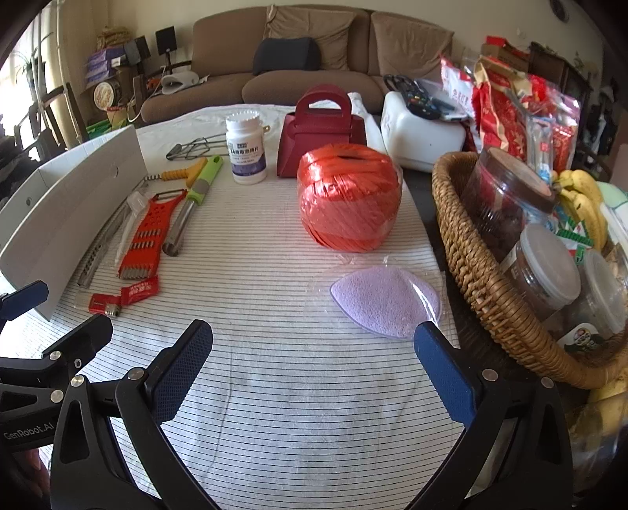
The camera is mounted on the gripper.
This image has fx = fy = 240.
viewer distance to the white pill bottle near 247,147	27.1 cm
the dark red gift bag near 319,133 observed depth	26.8 cm
farther one between pixel 255,71 and the wrapped lilac sponge near 386,300	pixel 255,71
pixel 329,50 or pixel 177,246 farther away	pixel 329,50
pixel 239,216 z-depth	27.1 cm
pixel 384,352 camera range	17.0 cm
pixel 358,89 vs pixel 456,316 closest	pixel 456,316
